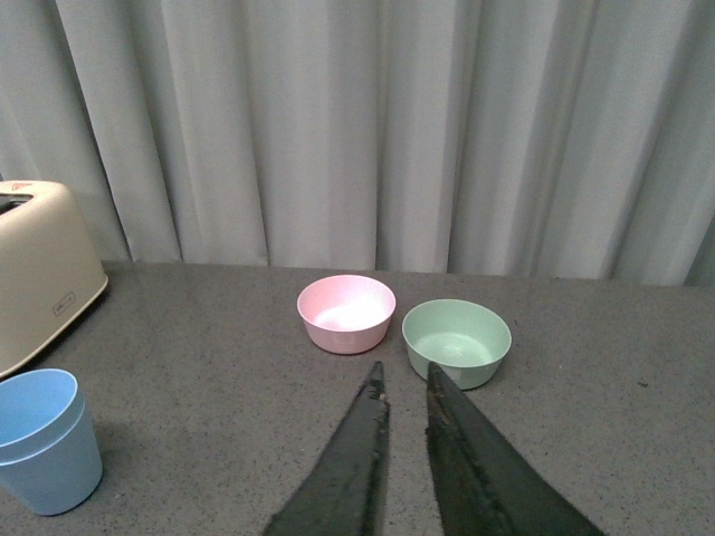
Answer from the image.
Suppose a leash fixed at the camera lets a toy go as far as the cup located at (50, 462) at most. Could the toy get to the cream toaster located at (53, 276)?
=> no
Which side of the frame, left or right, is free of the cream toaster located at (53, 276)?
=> right
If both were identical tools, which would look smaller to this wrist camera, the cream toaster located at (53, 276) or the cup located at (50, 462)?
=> the cream toaster
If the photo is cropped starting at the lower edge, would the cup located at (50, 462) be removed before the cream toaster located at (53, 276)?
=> yes
